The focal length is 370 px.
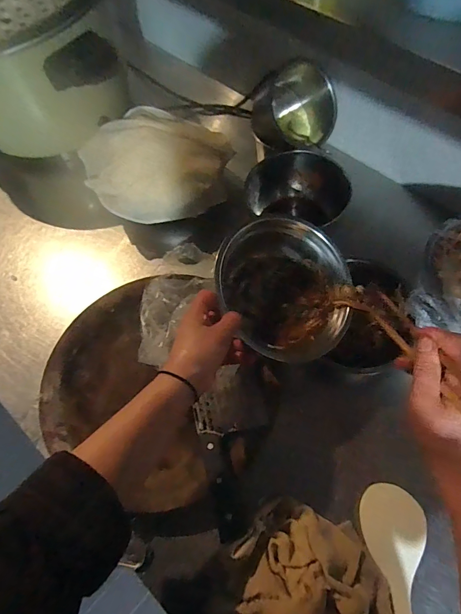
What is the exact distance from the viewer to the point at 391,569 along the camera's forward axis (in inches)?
17.34

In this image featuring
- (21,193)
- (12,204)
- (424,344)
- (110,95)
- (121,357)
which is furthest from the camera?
(21,193)

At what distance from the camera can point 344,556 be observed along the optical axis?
1.430 feet

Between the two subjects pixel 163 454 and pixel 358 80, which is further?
pixel 358 80

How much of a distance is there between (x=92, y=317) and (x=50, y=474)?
307 millimetres

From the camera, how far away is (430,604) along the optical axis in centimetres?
44.2

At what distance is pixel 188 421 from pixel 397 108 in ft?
2.126

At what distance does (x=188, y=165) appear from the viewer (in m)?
0.650

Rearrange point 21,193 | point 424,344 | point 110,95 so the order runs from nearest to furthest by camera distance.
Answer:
point 424,344
point 110,95
point 21,193

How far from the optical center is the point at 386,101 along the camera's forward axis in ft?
2.180

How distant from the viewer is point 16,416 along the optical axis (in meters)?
0.582

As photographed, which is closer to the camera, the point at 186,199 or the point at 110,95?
the point at 186,199

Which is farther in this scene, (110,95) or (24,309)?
(110,95)

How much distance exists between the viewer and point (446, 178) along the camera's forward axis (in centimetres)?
66.1

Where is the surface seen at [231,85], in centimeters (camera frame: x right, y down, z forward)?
(0.6, -55.1, 93.6)

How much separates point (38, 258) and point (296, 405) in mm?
558

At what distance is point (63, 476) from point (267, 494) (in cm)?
27.8

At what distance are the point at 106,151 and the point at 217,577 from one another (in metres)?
0.699

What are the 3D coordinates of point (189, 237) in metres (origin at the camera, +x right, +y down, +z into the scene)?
(-0.077, -0.135, 0.727)

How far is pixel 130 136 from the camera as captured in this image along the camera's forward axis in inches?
26.73

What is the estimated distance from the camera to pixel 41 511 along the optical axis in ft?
0.997

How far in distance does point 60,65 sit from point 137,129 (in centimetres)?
16.8

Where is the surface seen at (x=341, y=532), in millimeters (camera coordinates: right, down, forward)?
(140, 286, 448)
